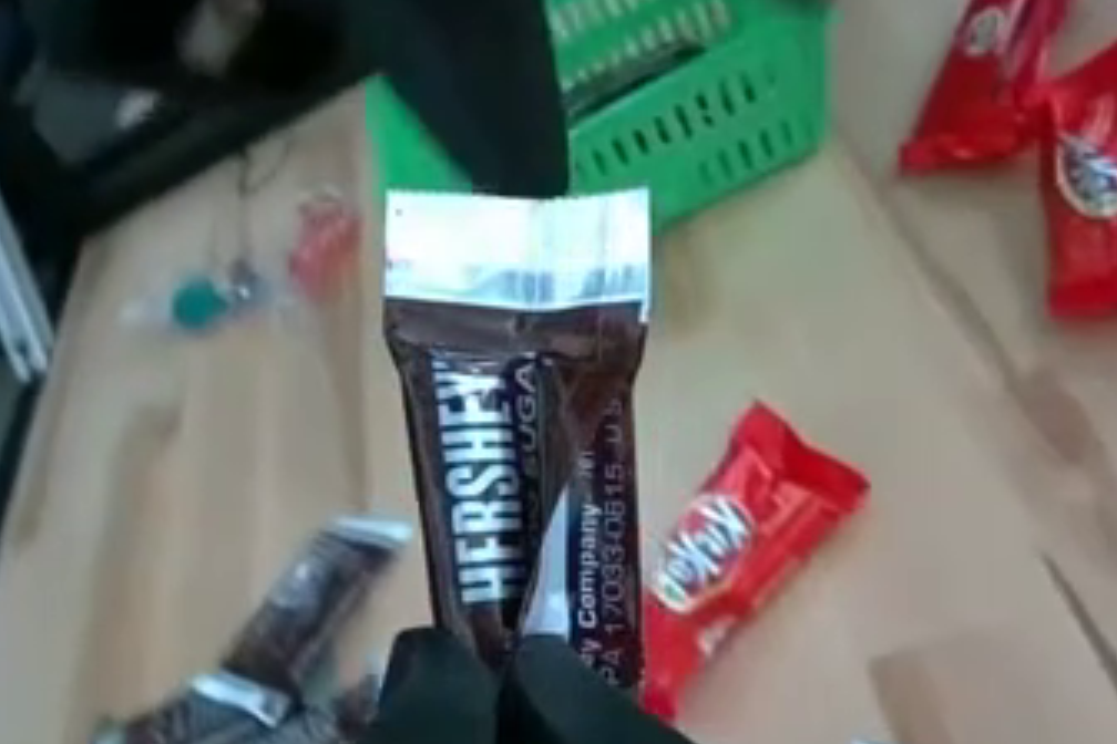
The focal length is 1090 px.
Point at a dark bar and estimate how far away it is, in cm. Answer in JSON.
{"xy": [520, 466], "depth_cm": 11.3}
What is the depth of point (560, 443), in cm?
11.3
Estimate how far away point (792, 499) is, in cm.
26.4
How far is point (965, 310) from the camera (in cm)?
28.8
